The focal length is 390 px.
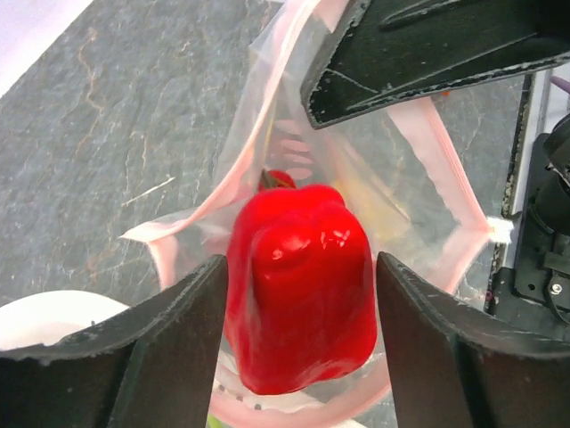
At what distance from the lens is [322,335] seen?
13.4 centimetres

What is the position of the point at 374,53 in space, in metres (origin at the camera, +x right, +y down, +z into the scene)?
(0.027, -0.048, 0.114)

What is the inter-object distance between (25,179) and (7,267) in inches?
4.73

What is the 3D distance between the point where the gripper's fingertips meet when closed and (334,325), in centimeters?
2.7

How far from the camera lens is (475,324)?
0.080 metres

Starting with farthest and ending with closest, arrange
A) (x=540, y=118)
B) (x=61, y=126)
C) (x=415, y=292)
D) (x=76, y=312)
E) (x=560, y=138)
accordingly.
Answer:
1. (x=61, y=126)
2. (x=540, y=118)
3. (x=560, y=138)
4. (x=76, y=312)
5. (x=415, y=292)

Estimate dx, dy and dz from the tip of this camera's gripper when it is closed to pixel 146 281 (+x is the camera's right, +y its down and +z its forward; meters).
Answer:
(-0.153, 0.052, 0.267)

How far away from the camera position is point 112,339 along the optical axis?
7.5cm

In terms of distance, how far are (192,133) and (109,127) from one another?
12.2 centimetres

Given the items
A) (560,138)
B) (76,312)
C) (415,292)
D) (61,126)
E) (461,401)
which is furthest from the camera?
(61,126)

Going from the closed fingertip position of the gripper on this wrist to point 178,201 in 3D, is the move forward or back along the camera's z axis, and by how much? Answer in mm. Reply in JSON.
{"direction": "forward", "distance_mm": 309}

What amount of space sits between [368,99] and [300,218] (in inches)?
1.73

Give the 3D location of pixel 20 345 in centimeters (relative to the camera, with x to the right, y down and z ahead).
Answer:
(-17.9, 8.9, 26.8)

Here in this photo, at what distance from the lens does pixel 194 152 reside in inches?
19.27

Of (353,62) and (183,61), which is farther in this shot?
(183,61)

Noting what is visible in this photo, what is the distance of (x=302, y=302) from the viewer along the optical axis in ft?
0.422

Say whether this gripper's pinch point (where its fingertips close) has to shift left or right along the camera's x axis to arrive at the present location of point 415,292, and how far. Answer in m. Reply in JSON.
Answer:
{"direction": "right", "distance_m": 0.029}

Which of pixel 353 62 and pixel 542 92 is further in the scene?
pixel 542 92

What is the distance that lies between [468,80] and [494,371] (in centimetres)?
8.9

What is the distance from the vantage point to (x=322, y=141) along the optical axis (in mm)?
151

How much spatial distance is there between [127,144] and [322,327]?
455 mm

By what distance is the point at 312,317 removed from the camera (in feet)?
0.430

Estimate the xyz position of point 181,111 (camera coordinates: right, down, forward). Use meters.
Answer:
(-0.139, -0.137, 0.525)

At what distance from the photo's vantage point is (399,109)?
13.3 centimetres

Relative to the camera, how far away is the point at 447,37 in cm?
10.8

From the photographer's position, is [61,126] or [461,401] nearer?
[461,401]
